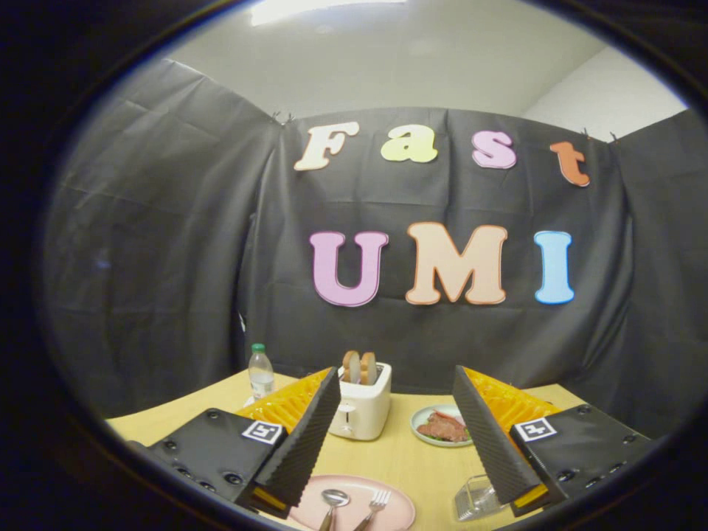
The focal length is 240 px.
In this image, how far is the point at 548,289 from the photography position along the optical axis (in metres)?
0.627

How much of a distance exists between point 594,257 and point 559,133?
2.446 feet

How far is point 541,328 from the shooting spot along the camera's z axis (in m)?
0.613

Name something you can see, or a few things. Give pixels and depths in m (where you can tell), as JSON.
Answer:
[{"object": "water bottle", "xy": [261, 372]}, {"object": "metal spoon", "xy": [332, 501]}, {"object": "wire cutlery holder", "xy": [474, 498]}, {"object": "white toaster", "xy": [362, 409], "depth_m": 0.396}, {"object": "metal fork", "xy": [375, 505]}]

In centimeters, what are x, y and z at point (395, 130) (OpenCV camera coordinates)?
(15.0, -68.8, 90.6)

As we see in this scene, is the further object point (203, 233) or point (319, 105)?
point (319, 105)

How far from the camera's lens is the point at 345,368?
0.506 m

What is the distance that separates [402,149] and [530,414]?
103.5 centimetres

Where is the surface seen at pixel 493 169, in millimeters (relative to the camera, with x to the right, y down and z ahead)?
(518, -439, 754)

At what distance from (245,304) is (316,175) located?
68.7cm

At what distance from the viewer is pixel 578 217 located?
0.617 metres

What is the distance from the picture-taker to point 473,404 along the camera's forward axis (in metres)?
0.089

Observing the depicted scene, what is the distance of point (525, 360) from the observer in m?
0.611

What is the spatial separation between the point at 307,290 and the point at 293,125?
102.8cm

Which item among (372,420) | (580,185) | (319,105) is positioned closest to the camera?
(372,420)

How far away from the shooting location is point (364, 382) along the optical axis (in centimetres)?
47.7

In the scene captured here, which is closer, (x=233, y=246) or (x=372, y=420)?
(x=372, y=420)

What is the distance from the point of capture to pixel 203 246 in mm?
865
